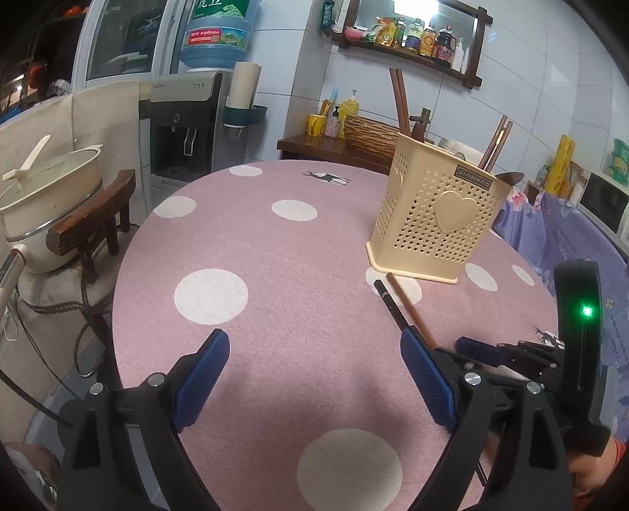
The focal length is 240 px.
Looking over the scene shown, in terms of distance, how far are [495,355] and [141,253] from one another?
14.68 inches

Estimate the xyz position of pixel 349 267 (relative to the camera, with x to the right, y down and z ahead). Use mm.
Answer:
(40, 4, 276)

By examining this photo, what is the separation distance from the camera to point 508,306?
0.279 metres

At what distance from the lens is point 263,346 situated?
0.578 ft

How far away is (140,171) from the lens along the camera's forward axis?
738 millimetres

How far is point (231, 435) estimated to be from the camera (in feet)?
0.383

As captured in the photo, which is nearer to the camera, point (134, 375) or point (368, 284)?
point (134, 375)

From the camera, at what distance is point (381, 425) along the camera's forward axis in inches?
5.45

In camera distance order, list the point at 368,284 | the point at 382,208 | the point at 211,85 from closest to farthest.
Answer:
the point at 368,284 < the point at 382,208 < the point at 211,85

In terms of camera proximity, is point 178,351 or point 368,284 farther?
point 368,284

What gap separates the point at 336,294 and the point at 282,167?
1.322 feet

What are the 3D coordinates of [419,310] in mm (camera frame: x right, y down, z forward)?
(112, 50, 240)

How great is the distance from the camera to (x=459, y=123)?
929 mm

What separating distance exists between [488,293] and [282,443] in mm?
335

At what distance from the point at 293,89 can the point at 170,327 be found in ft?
3.063

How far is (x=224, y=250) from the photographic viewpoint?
0.843ft

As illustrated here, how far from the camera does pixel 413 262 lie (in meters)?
0.274

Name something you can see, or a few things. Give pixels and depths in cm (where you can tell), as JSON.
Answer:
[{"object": "cream perforated utensil holder", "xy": [440, 226], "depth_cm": 23.8}, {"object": "pink dotted table", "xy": [283, 275], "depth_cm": 24.5}, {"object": "basin", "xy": [374, 134], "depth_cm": 75.7}, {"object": "cream pot", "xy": [51, 193]}, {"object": "water dispenser", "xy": [189, 118]}, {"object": "purple floral cloth", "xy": [570, 232]}]
